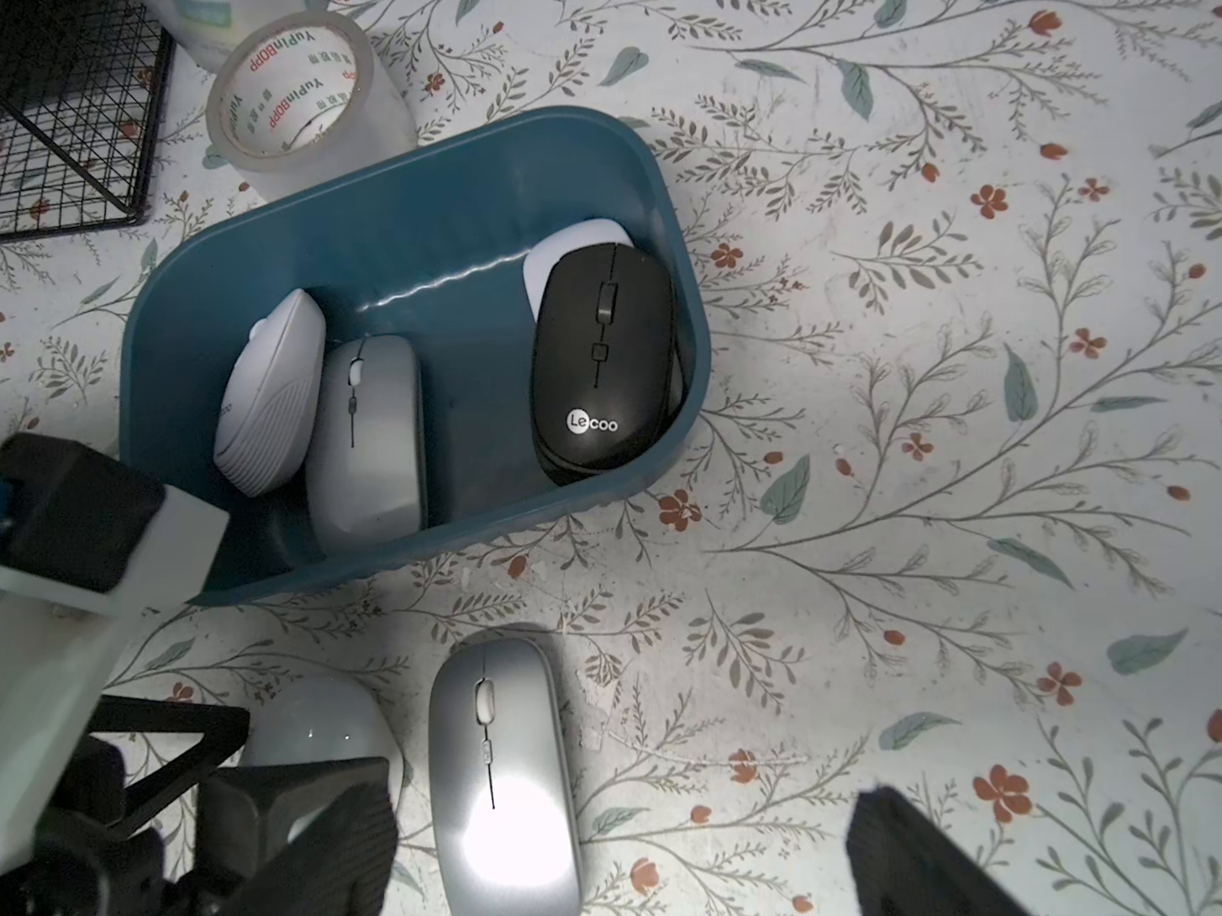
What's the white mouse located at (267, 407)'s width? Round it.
0.04 m
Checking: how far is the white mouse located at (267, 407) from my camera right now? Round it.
0.25 m
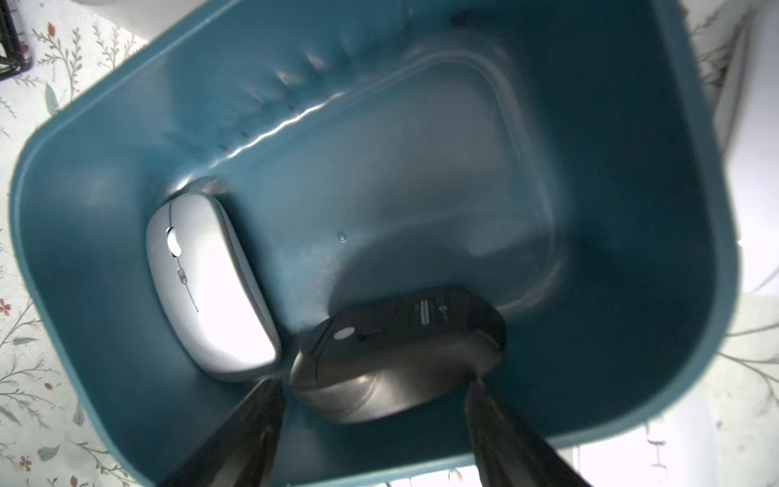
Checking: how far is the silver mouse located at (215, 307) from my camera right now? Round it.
0.15 m
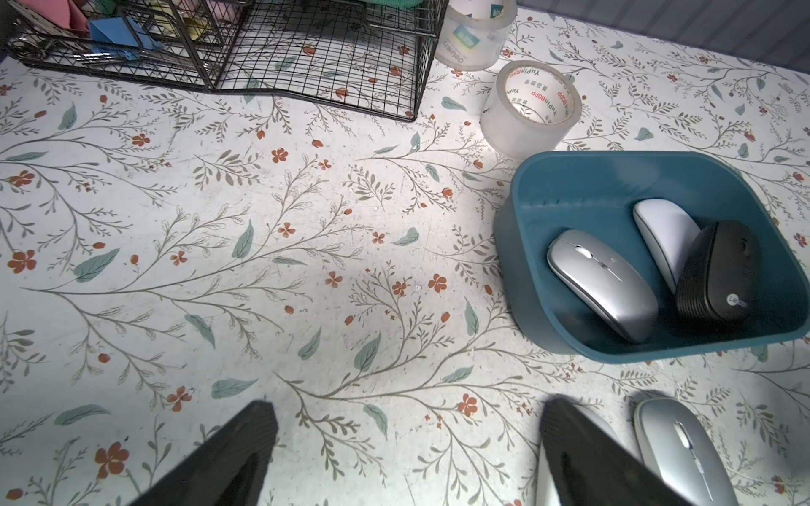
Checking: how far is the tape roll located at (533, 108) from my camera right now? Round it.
0.35 m
